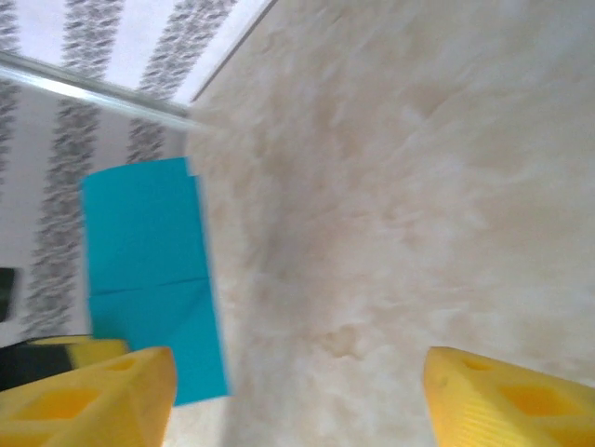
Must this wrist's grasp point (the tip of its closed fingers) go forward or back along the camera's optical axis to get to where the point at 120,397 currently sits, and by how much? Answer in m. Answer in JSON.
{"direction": "back", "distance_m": 0.026}

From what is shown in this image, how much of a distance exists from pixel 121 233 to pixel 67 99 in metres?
0.603

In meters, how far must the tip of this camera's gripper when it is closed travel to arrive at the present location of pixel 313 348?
0.249

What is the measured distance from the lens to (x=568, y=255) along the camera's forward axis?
6.95 inches

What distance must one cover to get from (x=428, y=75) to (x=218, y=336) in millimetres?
254

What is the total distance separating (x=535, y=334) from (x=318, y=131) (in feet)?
0.851

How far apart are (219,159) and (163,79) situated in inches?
10.16

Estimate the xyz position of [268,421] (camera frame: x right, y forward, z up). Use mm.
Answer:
(-31, 377, -201)

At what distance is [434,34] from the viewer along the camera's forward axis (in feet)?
0.861

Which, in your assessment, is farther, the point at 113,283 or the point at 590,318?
the point at 113,283

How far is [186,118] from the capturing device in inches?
32.71

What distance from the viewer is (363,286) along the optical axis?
28.9cm

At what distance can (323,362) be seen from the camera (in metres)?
0.317

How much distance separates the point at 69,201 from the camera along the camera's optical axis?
2.314 feet

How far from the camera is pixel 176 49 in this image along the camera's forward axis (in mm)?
629

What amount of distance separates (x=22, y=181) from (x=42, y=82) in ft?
0.634

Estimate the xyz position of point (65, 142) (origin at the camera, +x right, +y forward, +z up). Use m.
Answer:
(-0.458, 0.715, 0.167)

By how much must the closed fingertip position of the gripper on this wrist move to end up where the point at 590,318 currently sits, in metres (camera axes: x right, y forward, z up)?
(0.134, 0.073, -0.006)

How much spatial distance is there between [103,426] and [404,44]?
1.014 feet

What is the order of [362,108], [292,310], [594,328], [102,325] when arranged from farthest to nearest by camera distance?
[292,310]
[362,108]
[102,325]
[594,328]

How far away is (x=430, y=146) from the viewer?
0.253 meters

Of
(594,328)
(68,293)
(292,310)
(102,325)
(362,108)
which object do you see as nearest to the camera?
(594,328)

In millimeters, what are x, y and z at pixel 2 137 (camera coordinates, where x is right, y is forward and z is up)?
(-539, 660, 164)

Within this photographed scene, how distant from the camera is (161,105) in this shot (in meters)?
0.803

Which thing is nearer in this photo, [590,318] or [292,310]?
[590,318]

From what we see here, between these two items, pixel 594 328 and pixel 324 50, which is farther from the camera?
pixel 324 50

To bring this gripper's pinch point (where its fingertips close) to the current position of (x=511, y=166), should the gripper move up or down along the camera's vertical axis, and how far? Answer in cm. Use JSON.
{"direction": "up", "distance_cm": 7.0}
